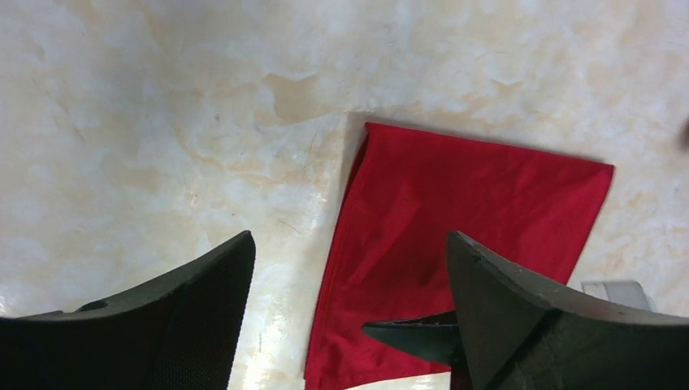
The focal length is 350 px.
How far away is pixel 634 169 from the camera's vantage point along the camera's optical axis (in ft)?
1.074

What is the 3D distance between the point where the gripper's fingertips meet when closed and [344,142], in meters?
0.093

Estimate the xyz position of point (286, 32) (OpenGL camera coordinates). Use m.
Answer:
(-0.034, 0.088, -0.188)

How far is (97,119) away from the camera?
17.8 cm

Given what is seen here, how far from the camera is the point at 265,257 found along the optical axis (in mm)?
242

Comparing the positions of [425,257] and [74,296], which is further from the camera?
[425,257]

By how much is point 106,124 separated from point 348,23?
0.458 ft

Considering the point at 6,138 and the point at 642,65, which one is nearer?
the point at 6,138

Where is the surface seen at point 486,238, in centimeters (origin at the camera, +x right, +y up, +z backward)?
(11.6, -3.7, -29.9)

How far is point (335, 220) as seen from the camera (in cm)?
24.7

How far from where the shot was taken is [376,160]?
9.27 inches

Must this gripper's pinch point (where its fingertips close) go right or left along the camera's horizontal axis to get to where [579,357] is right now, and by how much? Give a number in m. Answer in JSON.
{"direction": "right", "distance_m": 0.041}

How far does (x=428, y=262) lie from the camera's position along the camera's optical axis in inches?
11.39

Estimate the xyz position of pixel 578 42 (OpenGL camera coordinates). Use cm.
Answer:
(16.4, 10.9, -24.9)

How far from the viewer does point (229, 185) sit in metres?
0.213

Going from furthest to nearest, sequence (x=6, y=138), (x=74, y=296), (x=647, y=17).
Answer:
(x=647, y=17)
(x=74, y=296)
(x=6, y=138)

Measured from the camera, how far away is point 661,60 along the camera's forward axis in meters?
0.281

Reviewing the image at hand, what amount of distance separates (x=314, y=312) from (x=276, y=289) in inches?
1.60

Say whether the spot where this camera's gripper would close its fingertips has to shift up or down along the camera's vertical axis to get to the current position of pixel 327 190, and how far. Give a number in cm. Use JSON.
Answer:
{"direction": "up", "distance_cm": 2.2}

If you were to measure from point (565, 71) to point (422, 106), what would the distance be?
4.67 inches

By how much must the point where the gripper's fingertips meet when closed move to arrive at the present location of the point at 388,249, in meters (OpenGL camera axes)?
(0.030, -0.023, -0.122)

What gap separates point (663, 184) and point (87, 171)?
0.486 metres

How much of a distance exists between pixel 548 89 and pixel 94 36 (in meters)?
0.284

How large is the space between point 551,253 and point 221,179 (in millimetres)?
306

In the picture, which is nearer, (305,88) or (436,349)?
(305,88)

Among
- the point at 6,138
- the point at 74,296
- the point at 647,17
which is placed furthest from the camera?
the point at 647,17

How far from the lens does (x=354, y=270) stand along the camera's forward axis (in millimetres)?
270
